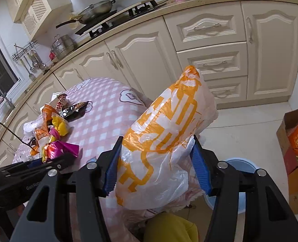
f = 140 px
The orange-and-white plastic bag @ column 166, row 138 sits 10.0cm from the camera.
The depth at the spot at column 87, row 53 is 84.2cm.
Between the spot at column 193, row 19 and the spot at column 210, row 83, the more distant from the lens is the spot at column 210, row 83.
Measured point to point, the orange-and-white plastic bag @ column 166, row 138 and the spot at column 129, row 84 are 94.4cm apart.
Between the spot at column 129, row 84 and the spot at column 118, row 196, the one lying at greater depth is the spot at column 129, row 84.
Measured from the camera, the spot at column 241, row 140 is 74.6cm away.
The estimated depth of the spot at column 191, row 5 from the camera is 44.9cm.
